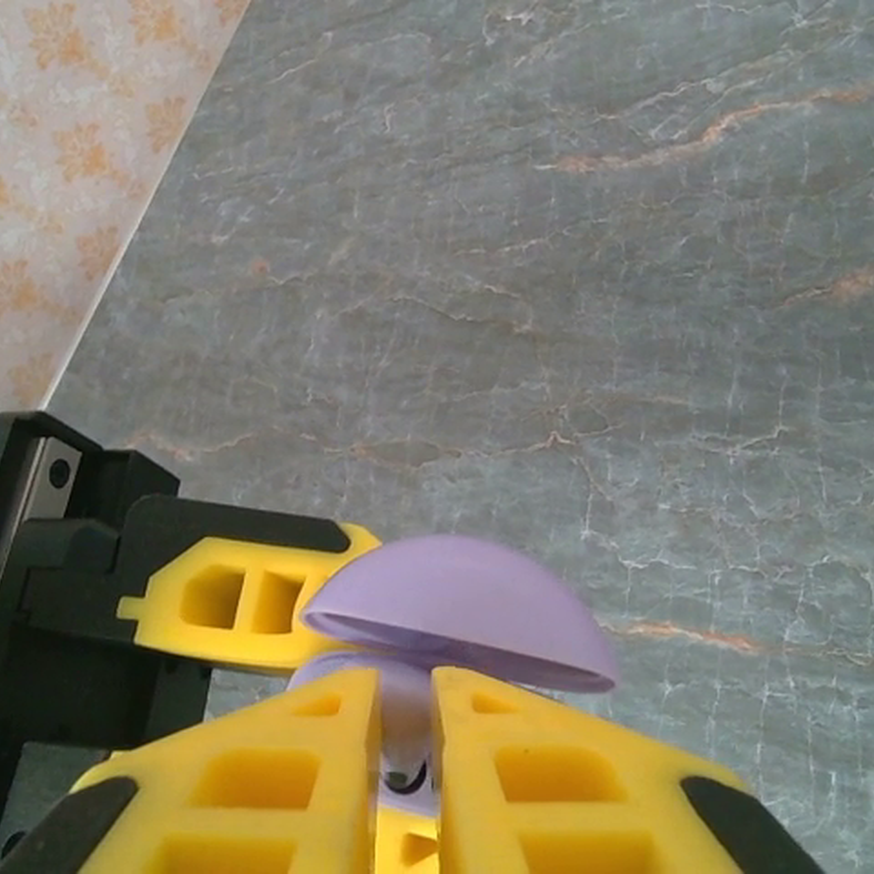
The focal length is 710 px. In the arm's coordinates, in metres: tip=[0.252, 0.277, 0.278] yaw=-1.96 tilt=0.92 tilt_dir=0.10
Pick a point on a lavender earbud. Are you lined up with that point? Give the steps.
Lavender earbud: pixel (403, 731)
Going straight down, the gripper lands at: (424, 697)
Error right in the picture ~ -0.003 m
Error up in the picture ~ -0.005 m
Picture right, in the arm's axes = (cos(yaw), sin(yaw)) = (cos(-1.96), sin(-1.96)) = (-0.379, -0.925)
Picture up, in the arm's axes = (-sin(yaw), cos(yaw)) = (0.925, -0.379)
Move = error right * picture right + error up * picture up = -0.003 * (-0.379, -0.925) + (-0.005) * (0.925, -0.379) = (-0.003, 0.005) m
Target = tip + move = (0.252, 0.277) + (-0.003, 0.005) = (0.249, 0.282) m
Distance to move = sqrt((-0.003)**2 + 0.005**2) = 0.006 m
Lined up (within 0.02 m)? 0.006 < 0.02, so yes
